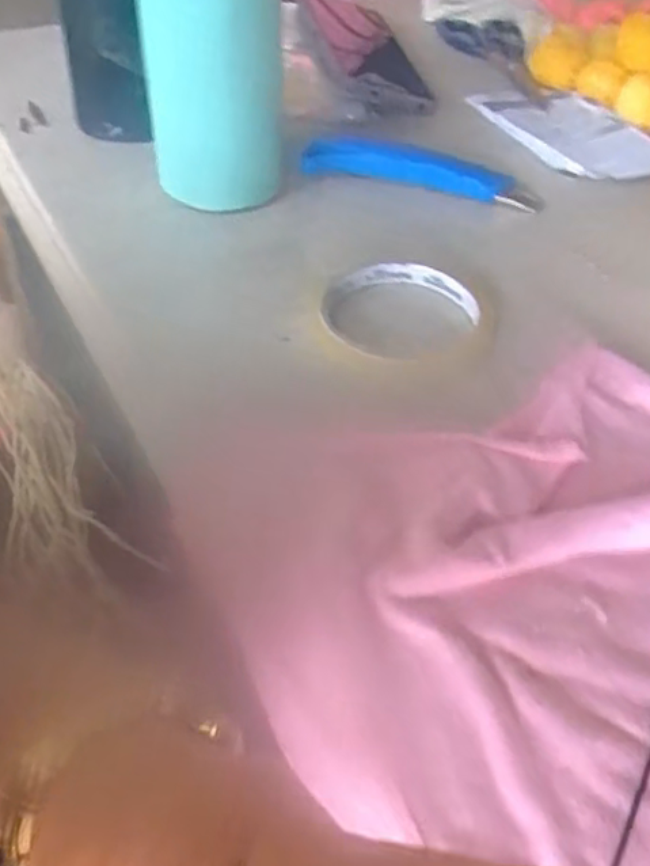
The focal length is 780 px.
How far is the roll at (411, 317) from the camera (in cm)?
38.5
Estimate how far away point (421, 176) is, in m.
0.47
